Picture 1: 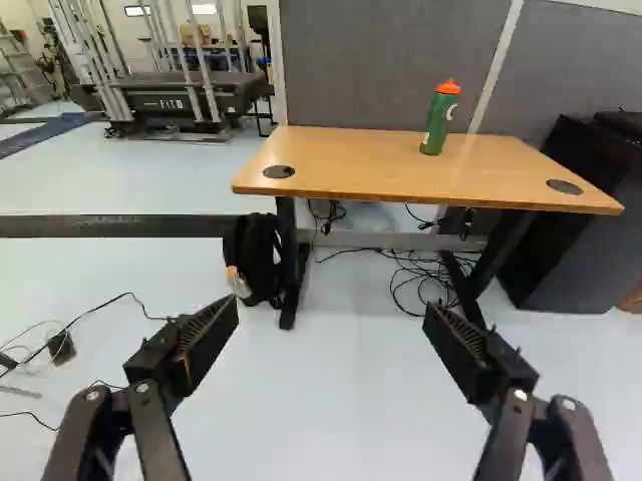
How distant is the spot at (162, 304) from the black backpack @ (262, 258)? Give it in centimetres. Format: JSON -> {"estimate_cm": 57.7}
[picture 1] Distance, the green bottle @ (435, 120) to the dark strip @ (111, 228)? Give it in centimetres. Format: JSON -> {"estimate_cm": 199.3}
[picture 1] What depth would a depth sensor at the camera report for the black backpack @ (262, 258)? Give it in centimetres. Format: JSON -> {"estimate_cm": 100.2}
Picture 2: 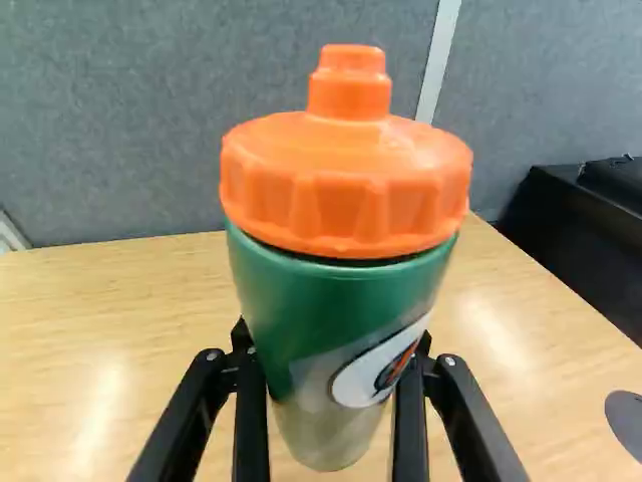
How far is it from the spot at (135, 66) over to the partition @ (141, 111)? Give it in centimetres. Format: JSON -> {"estimate_cm": 6.3}
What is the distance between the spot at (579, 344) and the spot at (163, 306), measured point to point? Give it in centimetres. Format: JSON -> {"estimate_cm": 61.4}
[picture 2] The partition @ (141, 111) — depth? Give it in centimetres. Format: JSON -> {"estimate_cm": 38.3}
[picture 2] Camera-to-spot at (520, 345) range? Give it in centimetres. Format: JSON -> {"estimate_cm": 33.1}
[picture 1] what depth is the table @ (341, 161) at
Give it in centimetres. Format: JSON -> {"estimate_cm": 75.2}
